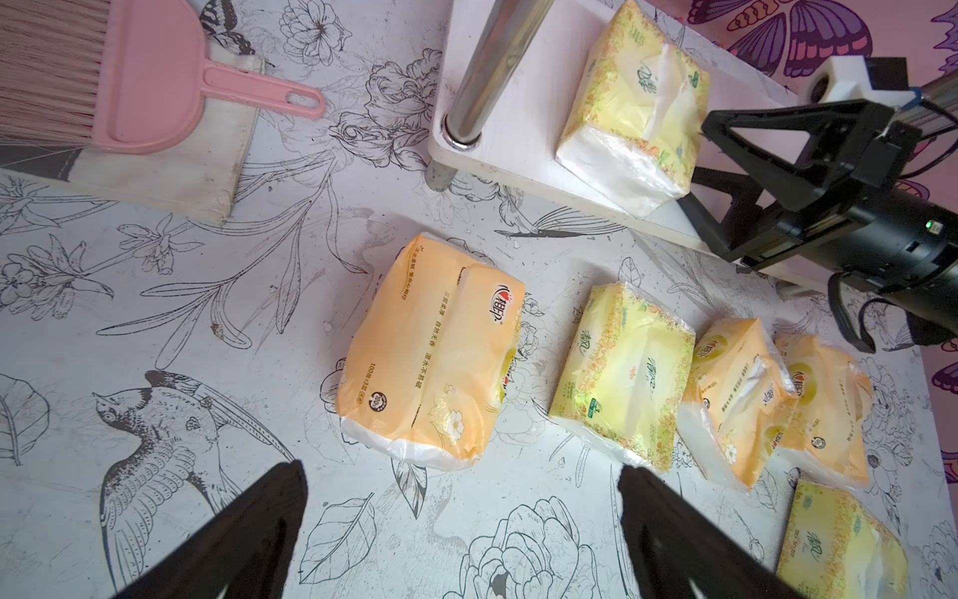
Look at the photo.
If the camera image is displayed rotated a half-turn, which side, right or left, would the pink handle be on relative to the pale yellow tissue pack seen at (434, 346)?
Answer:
right
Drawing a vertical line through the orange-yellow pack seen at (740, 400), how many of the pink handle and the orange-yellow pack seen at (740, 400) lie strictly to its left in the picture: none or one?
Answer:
one
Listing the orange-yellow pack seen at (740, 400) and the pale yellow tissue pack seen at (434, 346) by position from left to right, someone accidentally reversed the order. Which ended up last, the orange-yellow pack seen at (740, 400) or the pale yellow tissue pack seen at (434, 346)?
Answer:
the pale yellow tissue pack
